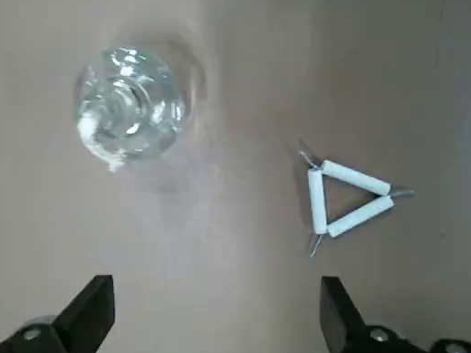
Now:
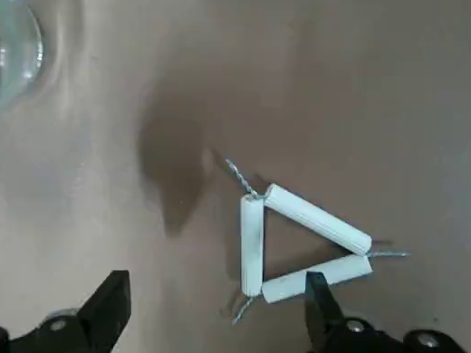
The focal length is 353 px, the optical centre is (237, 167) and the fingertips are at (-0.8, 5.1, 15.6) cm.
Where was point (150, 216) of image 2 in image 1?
[251, 193]
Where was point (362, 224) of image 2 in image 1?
[383, 177]
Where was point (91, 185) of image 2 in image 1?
[213, 180]
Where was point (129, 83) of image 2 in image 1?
[235, 113]
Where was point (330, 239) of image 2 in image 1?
[364, 188]
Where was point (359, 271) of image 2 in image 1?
[385, 206]
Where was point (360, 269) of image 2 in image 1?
[386, 204]
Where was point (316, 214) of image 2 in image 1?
[354, 175]
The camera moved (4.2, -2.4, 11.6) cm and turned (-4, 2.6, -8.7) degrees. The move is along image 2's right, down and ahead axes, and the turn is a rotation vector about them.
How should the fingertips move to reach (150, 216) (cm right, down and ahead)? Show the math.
In image 1: (251, 193)
Lens distortion: small
With the camera's turn undone = (251, 193) rotated by (4, -2.6, 8.7) degrees = (233, 169)
Disparity in x = 233 - 150 = 83 px
Pixels from centre = 233 - 237 = -4 px
Depth = (focal length × move right - pixels from centre × move ahead) / disparity = (353 × 4.2 - (-4) × 11.6) / 83 = (1482.6 - (-46.4)) / 83 = 1529 / 83 = 18.4 cm
Right of the camera = (x - centre x) × depth / focal length = (150 - 237) × 18.4 / 353 = -4.5 cm
Down from the camera = (y - centre y) × depth / focal length = (216 - 167) × 18.4 / 353 = 2.6 cm
From the fingertips = (right, down, depth) - fingertips = (-4.5, 2.6, 18.4) - (-0.8, 5.1, 15.6) = (-3.7, -2.5, 2.8) cm
Between the fingers? no
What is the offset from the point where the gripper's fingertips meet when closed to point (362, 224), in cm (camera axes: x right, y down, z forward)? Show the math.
In image 1: (383, 177)
Lens distortion: small
With the camera's turn undone = (383, 177) rotated by (4, -2.6, 8.7) degrees = (363, 173)
Disparity in y = 173 - 224 = -51 px
Pixels from centre = 173 - 167 = 6 px
Depth = (focal length × move down - pixels from centre × move ahead) / disparity = (353 × (-2.4) - 6 × 11.6) / (-51) = (-847.2 - 69.6) / (-51) = -916.8 / (-51) = 18.0 cm
Right of the camera = (x - centre x) × depth / focal length = (362 - 237) × 18.0 / 353 = 6.4 cm
Down from the camera = (y - centre y) × depth / focal length = (224 - 167) × 18.0 / 353 = 2.9 cm
From the fingertips = (right, down, depth) - fingertips = (6.4, 2.9, 18.0) - (-0.8, 5.1, 15.6) = (7.2, -2.2, 2.4) cm
Between the fingers? no
